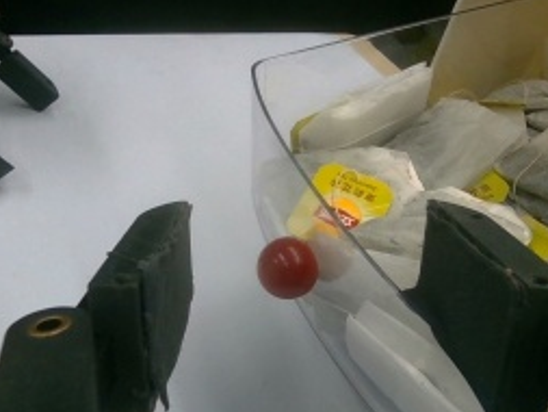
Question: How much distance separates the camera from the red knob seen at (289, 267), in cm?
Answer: approximately 11.5 centimeters

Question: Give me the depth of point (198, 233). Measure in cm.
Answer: approximately 28.6 centimeters

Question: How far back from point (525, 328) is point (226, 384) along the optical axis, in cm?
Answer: approximately 14.9 centimeters

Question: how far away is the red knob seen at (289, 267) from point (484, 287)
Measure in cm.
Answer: approximately 4.8 centimeters

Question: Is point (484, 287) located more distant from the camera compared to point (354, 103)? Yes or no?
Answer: no

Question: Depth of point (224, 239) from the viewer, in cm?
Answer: approximately 28.6 centimeters

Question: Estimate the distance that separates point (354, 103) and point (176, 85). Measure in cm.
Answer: approximately 26.4 centimeters

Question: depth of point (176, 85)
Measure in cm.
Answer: approximately 40.0 centimeters

